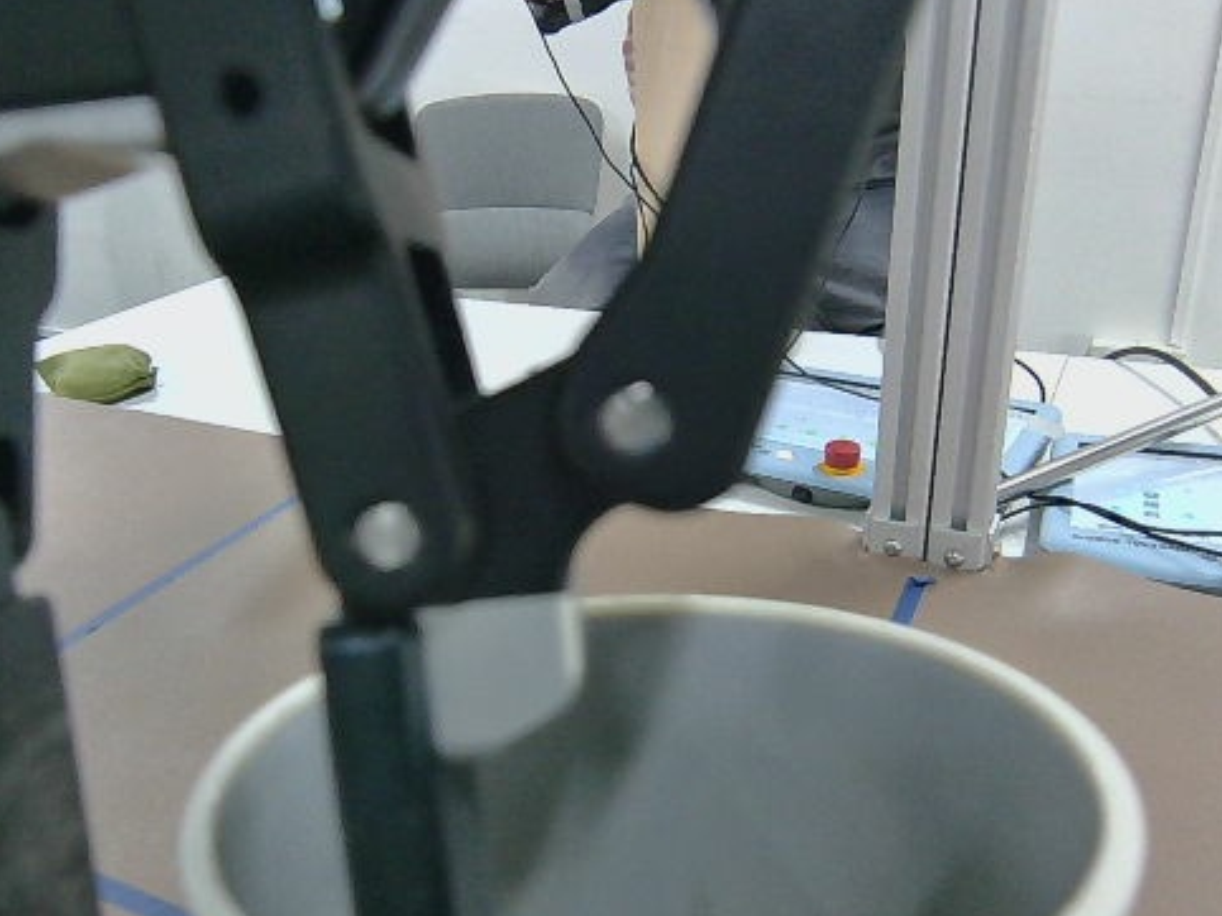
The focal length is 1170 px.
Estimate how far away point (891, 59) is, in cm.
8.4
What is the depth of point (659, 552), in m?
0.680
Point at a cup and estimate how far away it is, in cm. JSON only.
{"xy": [815, 856], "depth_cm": 14.2}
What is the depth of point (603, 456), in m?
0.094
